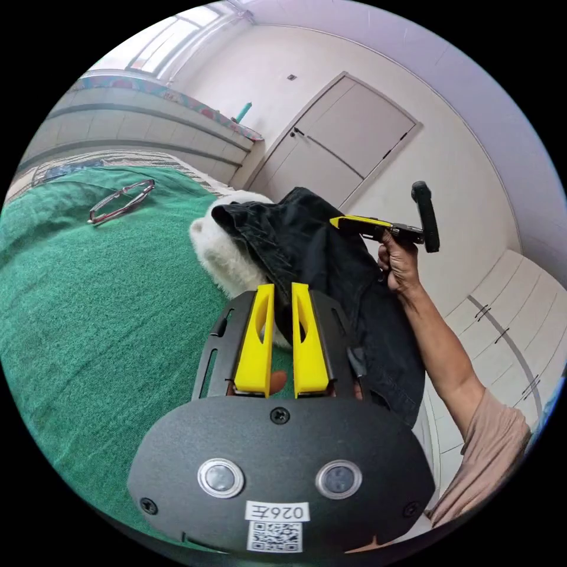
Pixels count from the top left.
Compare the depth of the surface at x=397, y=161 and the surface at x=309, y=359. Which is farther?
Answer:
The surface at x=397, y=161.
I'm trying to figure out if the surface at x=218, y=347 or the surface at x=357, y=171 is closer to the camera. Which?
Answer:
The surface at x=218, y=347.
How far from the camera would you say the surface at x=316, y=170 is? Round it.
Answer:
1.48 m.
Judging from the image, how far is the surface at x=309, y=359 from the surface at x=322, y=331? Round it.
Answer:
0.02 m.
